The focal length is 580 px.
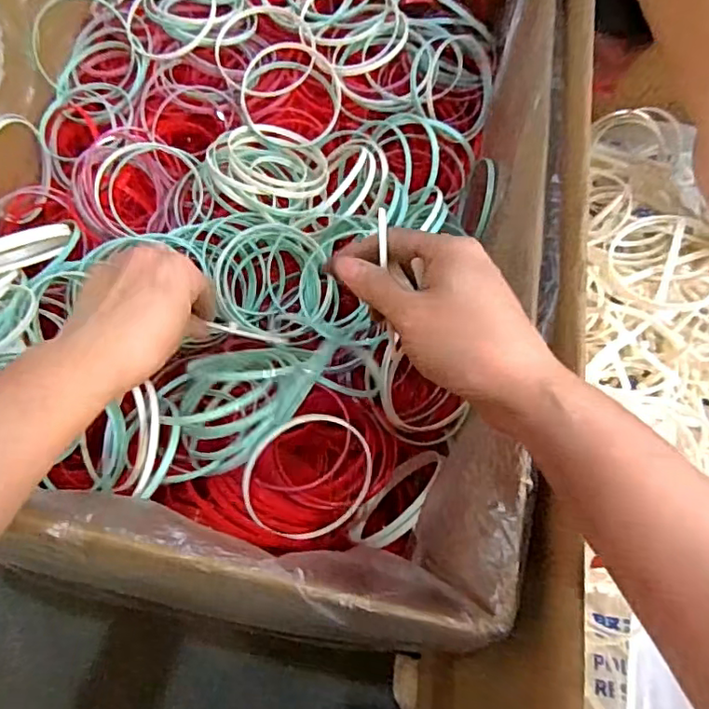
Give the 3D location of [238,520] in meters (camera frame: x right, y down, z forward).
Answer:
(-0.081, 0.111, 0.383)

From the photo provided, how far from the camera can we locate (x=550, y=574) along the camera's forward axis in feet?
1.055

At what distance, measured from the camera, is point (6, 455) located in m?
0.248

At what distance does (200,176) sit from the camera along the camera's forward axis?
483 millimetres

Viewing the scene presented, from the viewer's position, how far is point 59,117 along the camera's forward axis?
50.2 centimetres

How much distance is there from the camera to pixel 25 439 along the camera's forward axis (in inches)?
10.10

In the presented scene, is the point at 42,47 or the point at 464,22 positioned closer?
the point at 42,47

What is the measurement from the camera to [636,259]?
568 mm

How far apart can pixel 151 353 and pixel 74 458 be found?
0.154 meters

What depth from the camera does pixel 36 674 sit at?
1.747 ft

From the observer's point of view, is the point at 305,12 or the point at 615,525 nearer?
the point at 615,525

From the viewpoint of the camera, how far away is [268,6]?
52.8cm

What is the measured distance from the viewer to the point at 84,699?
551 millimetres

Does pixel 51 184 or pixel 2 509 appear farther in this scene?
pixel 51 184

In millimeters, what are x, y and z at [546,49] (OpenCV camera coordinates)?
(140, -233, 464)

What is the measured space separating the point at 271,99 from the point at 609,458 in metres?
0.440

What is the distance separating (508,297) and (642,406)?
28.2cm

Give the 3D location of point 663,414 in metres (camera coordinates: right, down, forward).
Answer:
(0.243, 0.047, 0.519)

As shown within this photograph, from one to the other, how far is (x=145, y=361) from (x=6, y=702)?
0.444 metres

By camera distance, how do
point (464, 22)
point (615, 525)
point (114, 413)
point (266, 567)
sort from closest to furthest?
point (615, 525) < point (266, 567) < point (114, 413) < point (464, 22)

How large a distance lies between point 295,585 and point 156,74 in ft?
1.510

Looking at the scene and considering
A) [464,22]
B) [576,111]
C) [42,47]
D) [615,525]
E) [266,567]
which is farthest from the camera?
[464,22]

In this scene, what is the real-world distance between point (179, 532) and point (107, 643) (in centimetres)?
36.8
